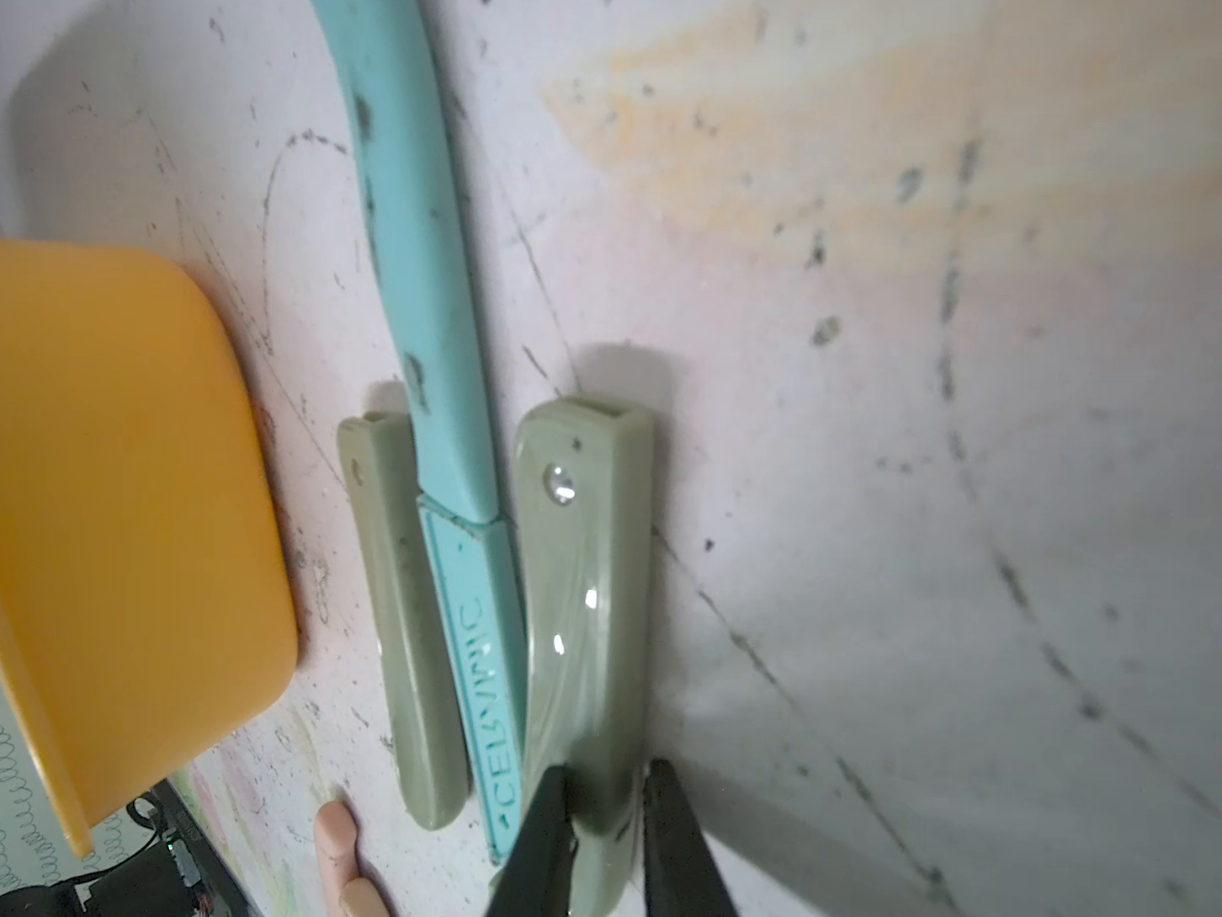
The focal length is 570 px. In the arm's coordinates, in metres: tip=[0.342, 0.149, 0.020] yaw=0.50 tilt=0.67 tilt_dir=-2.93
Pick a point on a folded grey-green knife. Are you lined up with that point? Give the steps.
Folded grey-green knife: pixel (588, 591)
Going straight down, the gripper lands at: (603, 798)
Error right in the picture: about 0.000 m
Error up in the picture: about 0.037 m
Picture right, in the arm's axes = (cos(yaw), sin(yaw)) = (cos(0.50), sin(0.50)) = (0.878, 0.479)
Picture up, in the arm's axes = (-sin(yaw), cos(yaw)) = (-0.479, 0.878)
Move = error right * picture right + error up * picture up = 0.000 * (0.878, 0.479) + 0.037 * (-0.479, 0.878) = (-0.018, 0.032) m
Target = tip + move = (0.342, 0.149) + (-0.018, 0.032) = (0.324, 0.181) m
Length of the move = sqrt((-0.018)^2 + 0.032^2) = 0.037 m
Lined up (within 0.02 m)? 0.037 >= 0.02, so no
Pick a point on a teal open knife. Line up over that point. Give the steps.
Teal open knife: pixel (411, 242)
Going straight down, the gripper lands at: (603, 798)
Error right in the picture: about -0.035 m
Error up in the picture: about 0.083 m
Picture right, in the arm's axes = (cos(yaw), sin(yaw)) = (cos(0.50), sin(0.50)) = (0.878, 0.479)
Picture up, in the arm's axes = (-sin(yaw), cos(yaw)) = (-0.479, 0.878)
Move = error right * picture right + error up * picture up = -0.035 * (0.878, 0.479) + 0.083 * (-0.479, 0.878) = (-0.070, 0.056) m
Target = tip + move = (0.342, 0.149) + (-0.070, 0.056) = (0.272, 0.205) m
Length of the move = sqrt((-0.070)^2 + 0.056^2) = 0.090 m
Lined up already (within 0.02 m)? 0.090 >= 0.02, so no
